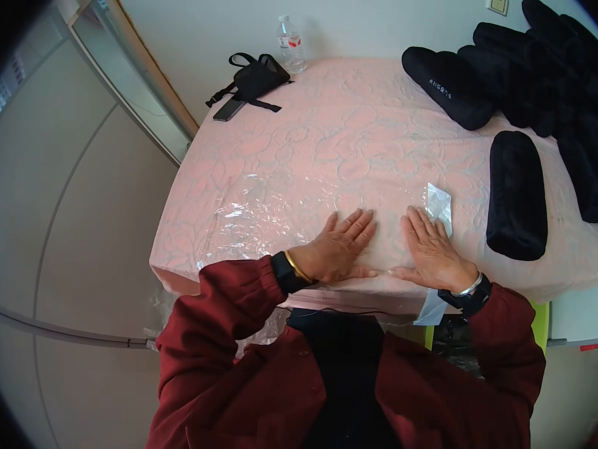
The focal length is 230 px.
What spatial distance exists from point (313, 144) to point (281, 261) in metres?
0.31

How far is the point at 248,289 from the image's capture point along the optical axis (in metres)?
0.29

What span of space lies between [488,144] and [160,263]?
866 millimetres

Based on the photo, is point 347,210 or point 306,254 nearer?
point 306,254

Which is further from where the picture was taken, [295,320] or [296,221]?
[295,320]

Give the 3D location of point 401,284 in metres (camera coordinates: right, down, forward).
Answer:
(0.171, 0.101, 0.350)

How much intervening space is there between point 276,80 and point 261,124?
202mm

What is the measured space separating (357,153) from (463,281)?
34.1cm

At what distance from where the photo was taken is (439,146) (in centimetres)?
43.9

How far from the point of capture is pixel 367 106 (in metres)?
0.53

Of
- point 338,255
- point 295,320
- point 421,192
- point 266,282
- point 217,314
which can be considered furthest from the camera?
point 295,320

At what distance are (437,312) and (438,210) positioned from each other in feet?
0.64

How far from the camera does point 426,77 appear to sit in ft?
1.49

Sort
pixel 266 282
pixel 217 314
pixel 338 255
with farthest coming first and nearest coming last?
pixel 338 255, pixel 266 282, pixel 217 314

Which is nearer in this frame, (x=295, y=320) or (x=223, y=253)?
(x=223, y=253)

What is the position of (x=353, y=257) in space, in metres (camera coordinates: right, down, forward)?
(0.086, 0.052, 0.355)

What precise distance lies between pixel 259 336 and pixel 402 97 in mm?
1064

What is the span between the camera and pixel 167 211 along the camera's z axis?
523 millimetres

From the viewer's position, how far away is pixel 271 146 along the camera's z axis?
21.04 inches

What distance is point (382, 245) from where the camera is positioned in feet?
1.26

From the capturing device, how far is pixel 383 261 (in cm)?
37.5

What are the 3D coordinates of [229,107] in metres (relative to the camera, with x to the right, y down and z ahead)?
(-0.225, -0.372, 0.638)

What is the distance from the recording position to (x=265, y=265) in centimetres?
30.9
